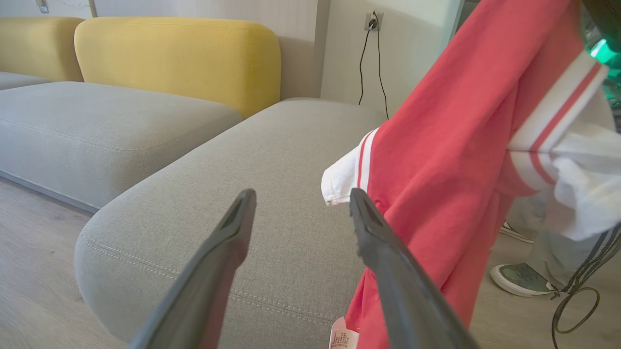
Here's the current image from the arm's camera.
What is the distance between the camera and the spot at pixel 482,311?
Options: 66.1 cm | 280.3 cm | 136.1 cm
66.1 cm
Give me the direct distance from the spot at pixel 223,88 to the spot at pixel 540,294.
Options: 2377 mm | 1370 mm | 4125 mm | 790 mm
1370 mm
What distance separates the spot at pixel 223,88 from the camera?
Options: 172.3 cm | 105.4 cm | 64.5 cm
105.4 cm
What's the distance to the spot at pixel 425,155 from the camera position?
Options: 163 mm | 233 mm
163 mm
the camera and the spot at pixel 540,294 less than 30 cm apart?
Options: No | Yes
No
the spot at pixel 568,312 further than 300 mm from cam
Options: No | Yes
Yes
